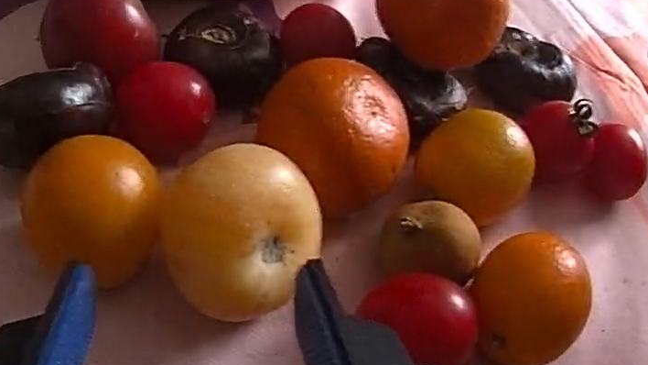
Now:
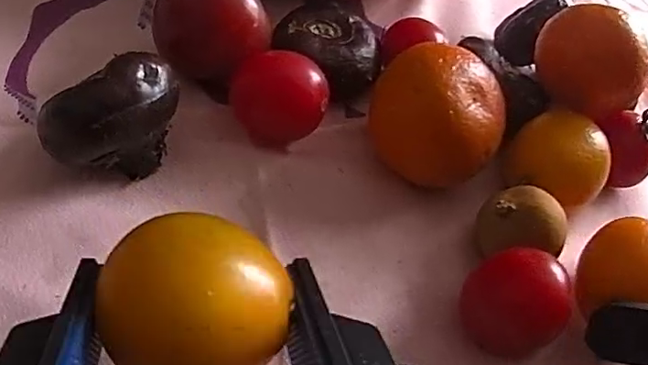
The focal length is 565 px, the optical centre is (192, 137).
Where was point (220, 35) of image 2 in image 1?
[101, 49]
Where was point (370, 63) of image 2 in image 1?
[265, 66]
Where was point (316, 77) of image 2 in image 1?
[197, 88]
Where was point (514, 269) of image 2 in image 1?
[408, 296]
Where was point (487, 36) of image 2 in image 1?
hidden
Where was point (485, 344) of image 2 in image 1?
out of view
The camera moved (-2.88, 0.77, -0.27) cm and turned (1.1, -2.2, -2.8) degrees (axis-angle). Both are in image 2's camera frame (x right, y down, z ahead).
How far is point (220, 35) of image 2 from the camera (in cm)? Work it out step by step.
Match in image 1: (101, 49)
Lens distortion: small
With the camera's turn undone = (101, 49) rotated by (-1.1, 2.2, 2.8) degrees = (127, 57)
Disparity in x = 127 − 220 = -93 px
Pixels from centre = 127 − 192 = -65 px
Depth = (focal length × move right − pixels from centre × move ahead) / disparity = (565 × (-2.88) − (-65) × (-0.27)) / (-93) = (-1627.2 − 17.55) / (-93) = -1644.75 / (-93) = 17.7 cm
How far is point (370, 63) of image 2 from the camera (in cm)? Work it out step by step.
Match in image 1: (265, 66)
Lens distortion: too large to triangulate
Depth ≈ 19.3 cm
